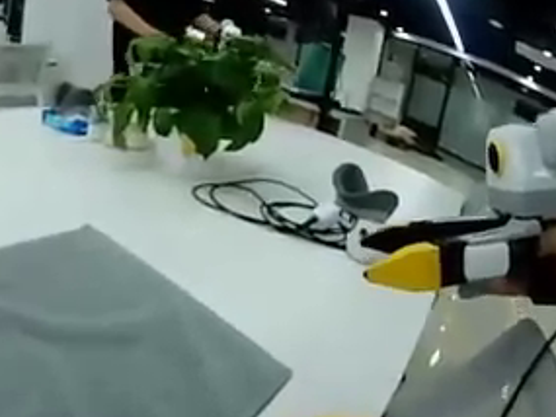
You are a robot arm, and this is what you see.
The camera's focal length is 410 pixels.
**Question:** Depth to the surface at (131, 125), please. Give it in centimeters.
**Answer:** 79.5 cm.

**Question:** Depth reading at the surface at (258, 301)? Give it in centimeters.
**Answer:** 49.1 cm.

**Question:** The surface at (157, 112) vs the surface at (256, 168): is the first one farther from the camera?
**Answer:** No.

**Question:** How much distance separates the camera from the surface at (248, 207)? Give it in centimeters.
**Answer:** 76.5 cm.

**Question:** Where along the depth axis is the surface at (149, 174), counting from the camera? Give it in centimeters.
**Answer:** 78.3 cm.

